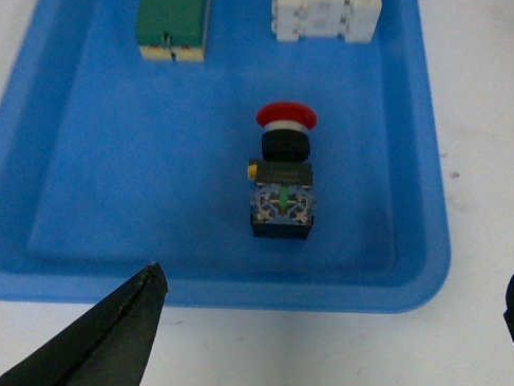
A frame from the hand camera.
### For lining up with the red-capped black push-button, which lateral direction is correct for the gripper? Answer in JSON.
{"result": "left"}

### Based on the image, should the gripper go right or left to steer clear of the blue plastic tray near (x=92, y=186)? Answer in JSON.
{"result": "right"}

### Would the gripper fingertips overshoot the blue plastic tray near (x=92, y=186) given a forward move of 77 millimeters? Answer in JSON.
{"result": false}

